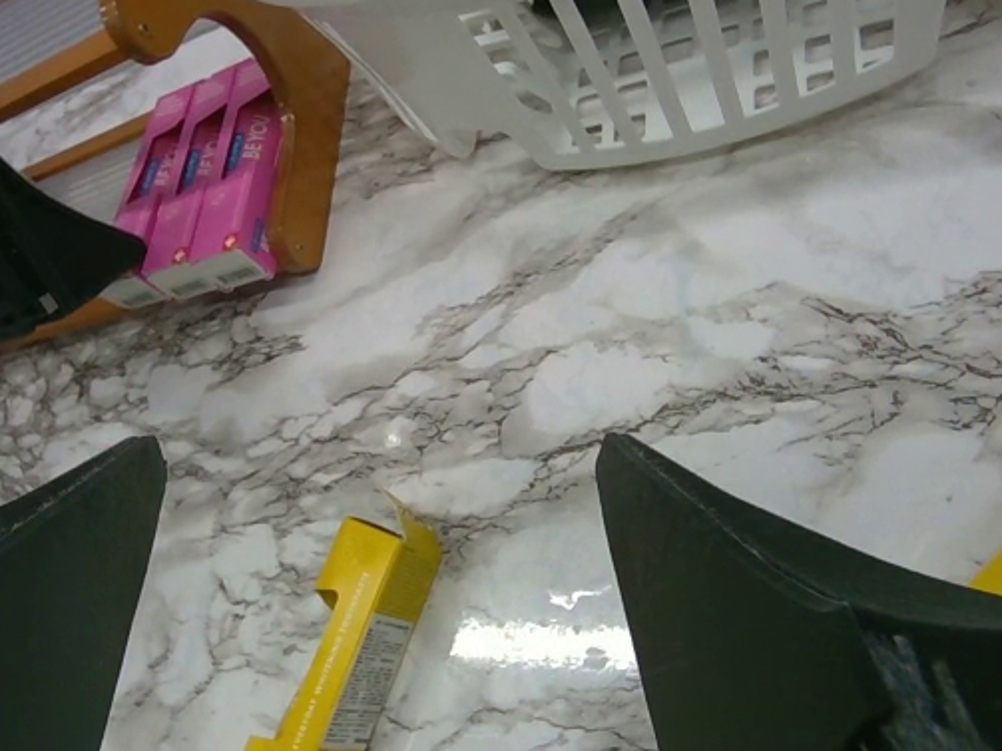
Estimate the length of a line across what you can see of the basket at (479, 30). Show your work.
True size: about 24.8 cm
Edges: (307, 19), (939, 19)
Size in the image = 939 - 307 = 632 px
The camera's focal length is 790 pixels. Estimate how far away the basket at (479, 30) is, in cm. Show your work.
Depth = focal length * true size / size in the image = 790 * 24.8 / 632 = 31.0 cm
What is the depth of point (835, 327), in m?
0.301
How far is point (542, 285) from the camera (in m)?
0.379
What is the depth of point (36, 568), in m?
0.100
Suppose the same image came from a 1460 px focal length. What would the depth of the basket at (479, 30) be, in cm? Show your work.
Depth = focal length * true size / size in the image = 1460 * 24.8 / 632 = 57.3 cm
